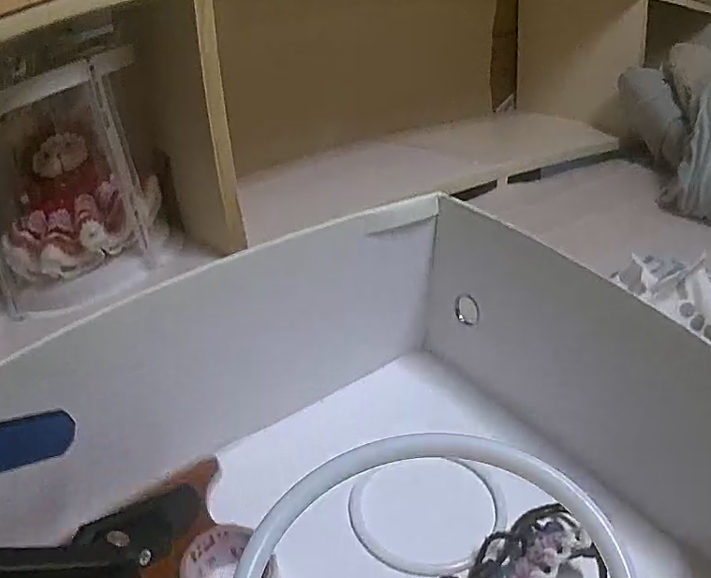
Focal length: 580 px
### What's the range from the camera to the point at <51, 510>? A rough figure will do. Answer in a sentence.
Measured from the camera, the point at <51, 510> is 24 centimetres away.

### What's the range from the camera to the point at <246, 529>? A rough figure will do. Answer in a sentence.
Measured from the camera, the point at <246, 529> is 24 centimetres away.

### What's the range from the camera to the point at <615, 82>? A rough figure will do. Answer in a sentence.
Measured from the camera, the point at <615, 82> is 83 centimetres away.

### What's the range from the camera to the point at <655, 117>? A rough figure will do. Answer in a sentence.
Measured from the camera, the point at <655, 117> is 73 centimetres away.

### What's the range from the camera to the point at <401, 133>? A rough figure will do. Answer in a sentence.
Measured from the camera, the point at <401, 133> is 87 centimetres away.

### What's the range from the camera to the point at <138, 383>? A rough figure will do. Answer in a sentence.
Measured from the camera, the point at <138, 383> is 25 centimetres away.

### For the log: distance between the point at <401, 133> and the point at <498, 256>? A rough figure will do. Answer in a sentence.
Measured in 3D, the distance from the point at <401, 133> to the point at <498, 256> is 60 centimetres.

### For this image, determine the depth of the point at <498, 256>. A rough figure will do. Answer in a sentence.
The scene depth at the point at <498, 256> is 31 centimetres.

